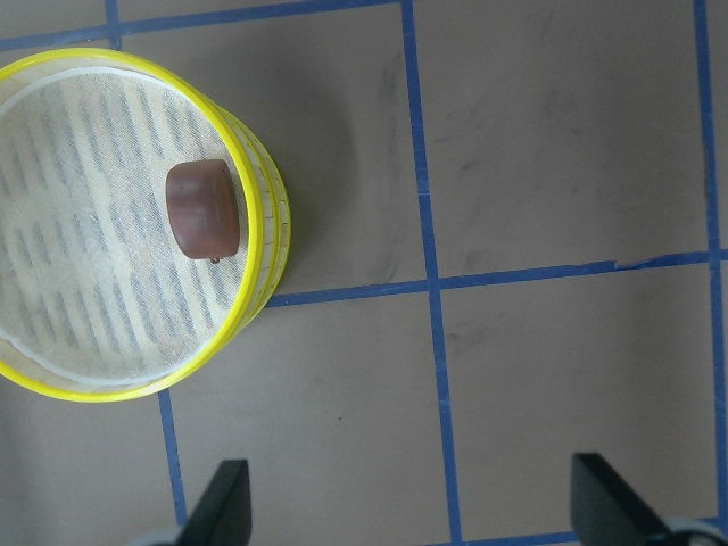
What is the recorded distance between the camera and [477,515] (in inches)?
18.28

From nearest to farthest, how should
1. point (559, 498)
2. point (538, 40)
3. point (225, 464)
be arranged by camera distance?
point (225, 464) → point (538, 40) → point (559, 498)

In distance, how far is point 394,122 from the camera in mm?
432

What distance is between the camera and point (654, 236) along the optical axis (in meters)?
0.44

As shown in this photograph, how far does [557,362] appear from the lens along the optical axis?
0.45 m

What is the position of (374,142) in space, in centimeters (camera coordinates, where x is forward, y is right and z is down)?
(43.4, 0.3, -10.5)

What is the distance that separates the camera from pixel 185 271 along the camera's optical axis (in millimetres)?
360

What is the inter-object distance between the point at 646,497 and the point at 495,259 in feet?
0.82

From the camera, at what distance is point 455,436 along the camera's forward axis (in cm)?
45.8

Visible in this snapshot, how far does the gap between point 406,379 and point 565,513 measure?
0.19 meters

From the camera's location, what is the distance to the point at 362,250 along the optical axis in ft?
1.45

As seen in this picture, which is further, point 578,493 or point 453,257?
point 453,257

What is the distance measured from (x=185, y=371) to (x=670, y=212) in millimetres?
396

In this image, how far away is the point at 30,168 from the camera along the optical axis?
13.88 inches

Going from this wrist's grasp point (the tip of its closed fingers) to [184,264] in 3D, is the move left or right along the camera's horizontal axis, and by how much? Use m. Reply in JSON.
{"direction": "left", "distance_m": 0.138}

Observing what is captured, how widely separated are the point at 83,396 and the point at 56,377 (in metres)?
0.03

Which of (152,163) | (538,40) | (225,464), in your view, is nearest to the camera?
(225,464)

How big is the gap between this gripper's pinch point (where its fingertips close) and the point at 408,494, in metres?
0.34

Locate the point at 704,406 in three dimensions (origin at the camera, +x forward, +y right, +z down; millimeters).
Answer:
(452, 288, 118)

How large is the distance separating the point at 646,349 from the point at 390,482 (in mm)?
249

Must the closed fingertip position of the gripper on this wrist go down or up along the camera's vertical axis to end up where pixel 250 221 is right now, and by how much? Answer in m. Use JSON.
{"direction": "up", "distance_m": 0.090}

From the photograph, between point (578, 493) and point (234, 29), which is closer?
point (578, 493)

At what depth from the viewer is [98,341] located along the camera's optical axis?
362 mm

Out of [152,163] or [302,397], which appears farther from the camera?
[302,397]

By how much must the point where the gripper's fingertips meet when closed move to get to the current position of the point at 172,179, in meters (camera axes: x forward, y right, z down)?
(0.163, -0.133, -0.116)

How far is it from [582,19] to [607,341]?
26.6 cm

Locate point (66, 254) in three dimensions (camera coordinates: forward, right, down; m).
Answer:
(0.359, -0.208, -0.011)
